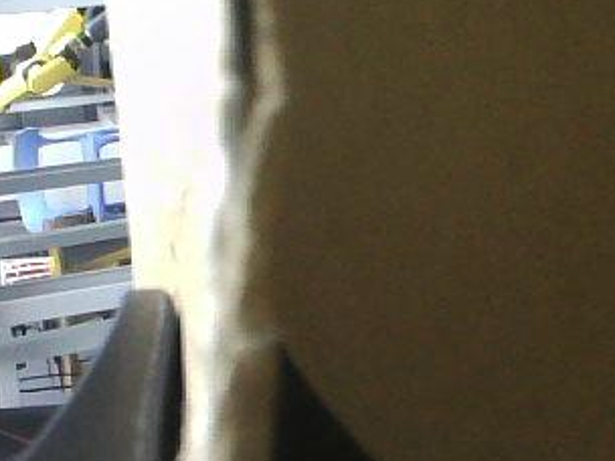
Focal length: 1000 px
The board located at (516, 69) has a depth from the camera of 10.1 cm.
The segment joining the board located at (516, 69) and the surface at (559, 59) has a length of 0.5 cm.
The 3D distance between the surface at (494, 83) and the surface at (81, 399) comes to 5.0 cm.
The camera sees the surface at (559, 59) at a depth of 10.2 cm.
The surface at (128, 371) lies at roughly 9.6 cm from the camera.
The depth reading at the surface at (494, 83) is 10.1 cm.
